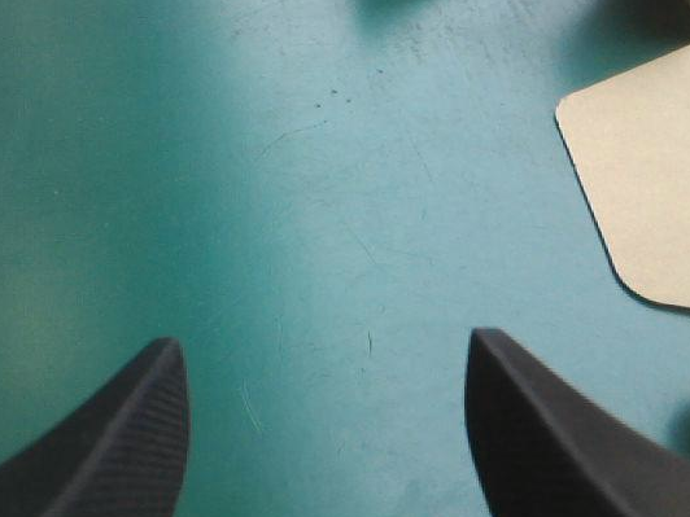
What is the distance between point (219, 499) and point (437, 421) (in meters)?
0.084

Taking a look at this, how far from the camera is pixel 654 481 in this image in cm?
7.3

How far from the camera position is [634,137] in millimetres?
319

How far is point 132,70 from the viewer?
35.2 centimetres

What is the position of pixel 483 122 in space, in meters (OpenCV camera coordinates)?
(0.070, -0.070, 0.327)

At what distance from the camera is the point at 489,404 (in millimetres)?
107

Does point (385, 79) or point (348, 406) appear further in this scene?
point (385, 79)

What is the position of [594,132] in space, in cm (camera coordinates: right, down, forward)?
(12.3, -6.3, 32.1)

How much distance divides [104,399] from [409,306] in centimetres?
18.9

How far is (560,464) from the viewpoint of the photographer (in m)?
0.080

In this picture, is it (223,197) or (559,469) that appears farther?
(223,197)

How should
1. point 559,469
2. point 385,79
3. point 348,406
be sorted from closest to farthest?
point 559,469, point 348,406, point 385,79

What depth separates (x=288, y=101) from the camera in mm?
337

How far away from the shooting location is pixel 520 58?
0.351 m

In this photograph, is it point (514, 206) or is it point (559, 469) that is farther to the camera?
point (514, 206)

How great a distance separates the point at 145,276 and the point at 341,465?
0.117 m

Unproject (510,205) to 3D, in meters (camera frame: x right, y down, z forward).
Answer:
(0.076, -0.025, 0.299)

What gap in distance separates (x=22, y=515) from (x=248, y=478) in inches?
7.02

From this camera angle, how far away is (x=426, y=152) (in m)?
0.317

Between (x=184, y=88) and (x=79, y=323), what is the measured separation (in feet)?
0.470

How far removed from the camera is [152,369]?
0.336 ft

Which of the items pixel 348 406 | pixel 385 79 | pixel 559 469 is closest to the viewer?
pixel 559 469

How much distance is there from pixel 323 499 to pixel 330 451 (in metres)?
0.016
